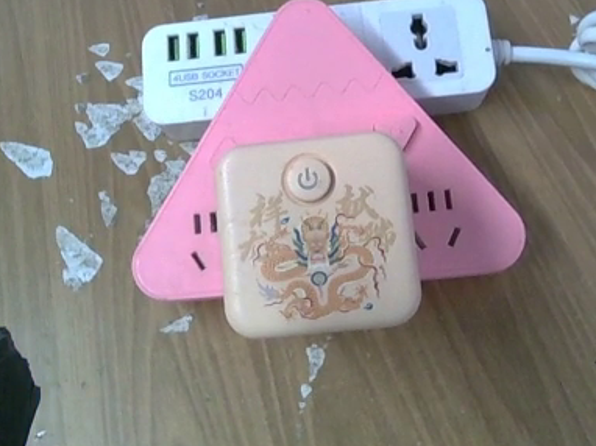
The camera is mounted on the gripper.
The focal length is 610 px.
In a horizontally flipped copy of this photo, is the white power strip to the left or right of the pink socket block at column 312, row 81?
Left.
Would a gripper entering from the left border of the photo reach the white power strip sooner than one entering from the right border?
No.
In pixel coordinates where y counts downward from the top row, which of the pink socket block at column 312, row 81 or the beige cube plug has the smaller y value?
The pink socket block.
